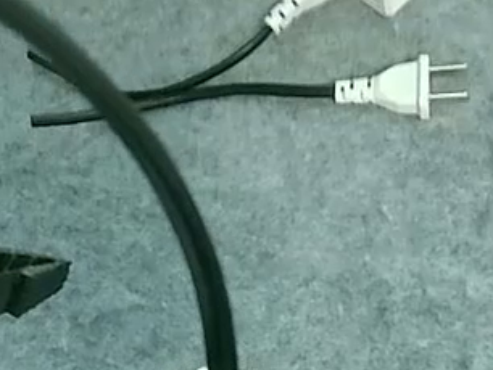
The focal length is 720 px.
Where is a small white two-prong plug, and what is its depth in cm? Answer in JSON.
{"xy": [403, 90], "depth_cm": 28.6}
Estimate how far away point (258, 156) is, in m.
0.298
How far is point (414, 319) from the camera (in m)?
0.264
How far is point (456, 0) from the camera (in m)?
0.307
